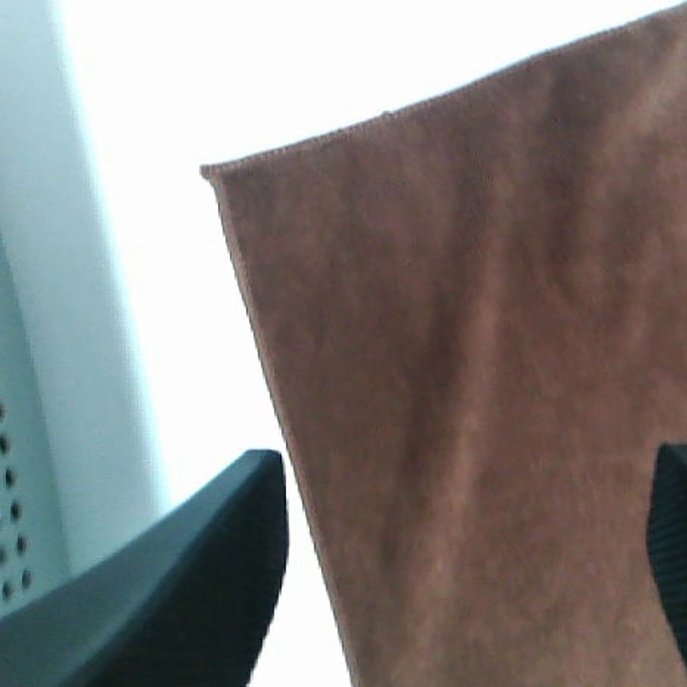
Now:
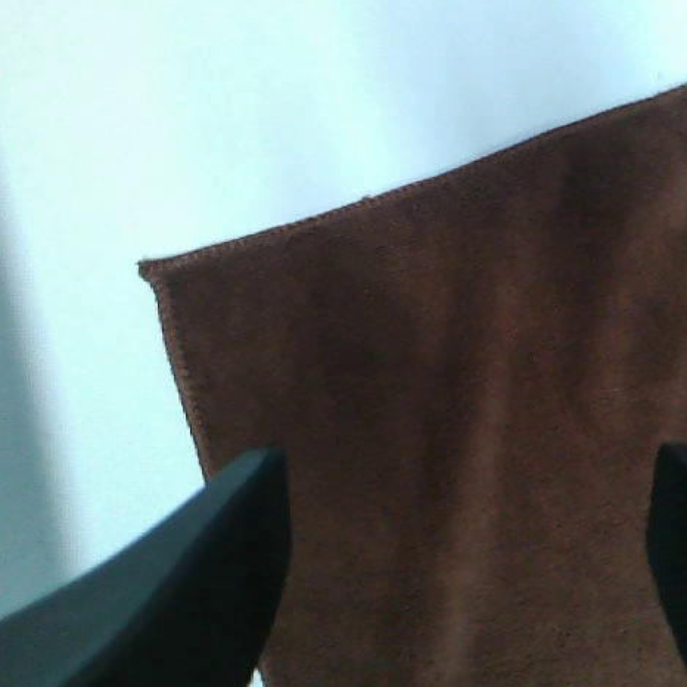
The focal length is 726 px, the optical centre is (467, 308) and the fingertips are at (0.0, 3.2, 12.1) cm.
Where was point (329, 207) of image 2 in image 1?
[355, 122]
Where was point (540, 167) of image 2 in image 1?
[530, 82]
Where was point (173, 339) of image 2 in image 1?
[229, 227]
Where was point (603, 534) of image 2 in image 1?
[585, 387]
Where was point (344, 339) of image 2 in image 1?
[368, 228]
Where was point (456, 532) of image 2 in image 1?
[462, 384]
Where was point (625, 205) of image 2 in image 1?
[600, 114]
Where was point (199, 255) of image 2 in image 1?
[250, 160]
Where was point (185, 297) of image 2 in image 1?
[238, 192]
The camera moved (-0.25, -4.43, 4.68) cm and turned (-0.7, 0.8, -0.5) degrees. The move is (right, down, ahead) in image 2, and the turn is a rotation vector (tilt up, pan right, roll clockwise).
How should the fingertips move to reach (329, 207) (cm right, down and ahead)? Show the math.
In image 1: (355, 122)
Lens distortion: small
With the camera's turn undone = (355, 122) rotated by (0.7, -0.8, 0.5) degrees = (346, 111)
Parallax in y = 111 - 207 = -96 px
Pixels from centre = 111 - 308 = -197 px
Depth = (focal length * move down - pixels from centre * move ahead) / parallax = (726 * (-4.43) - (-197) * 4.68) / (-96) = (-3216.18 - (-921.96)) / (-96) = -2294.22 / (-96) = 23.9 cm
Right of the camera = (x - centre x) * depth / focal length = (329 - 467) * 23.9 / 726 = -4.5 cm
Down from the camera = (y - centre y) * depth / focal length = (207 - 308) * 23.9 / 726 = -3.3 cm
From the fingertips = (right, down, depth) - fingertips = (-4.5, -3.3, 23.9) - (0.0, 3.2, 12.1) = (-4.5, -6.5, 11.8) cm
If I closed now, would that point be between the fingertips? no
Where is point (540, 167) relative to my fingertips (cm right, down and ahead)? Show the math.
In image 1: (530, 82)
Lens distortion: small
With the camera's turn undone = (530, 82) rotated by (0.7, -0.8, 0.5) degrees = (522, 73)
Parallax in y = 73 - 167 = -94 px
Pixels from centre = 73 - 308 = -235 px
Depth = (focal length * move down - pixels from centre * move ahead) / parallax = (726 * (-4.43) - (-235) * 4.68) / (-94) = (-3216.18 - (-1099.8)) / (-94) = -2116.38 / (-94) = 22.5 cm
Right of the camera = (x - centre x) * depth / focal length = (540 - 467) * 22.5 / 726 = 2.3 cm
Down from the camera = (y - centre y) * depth / focal length = (167 - 308) * 22.5 / 726 = -4.4 cm
From the fingertips = (right, down, depth) - fingertips = (2.3, -4.4, 22.5) - (0.0, 3.2, 12.1) = (2.3, -7.6, 10.4) cm
If I closed now, would that point be between the fingertips? no
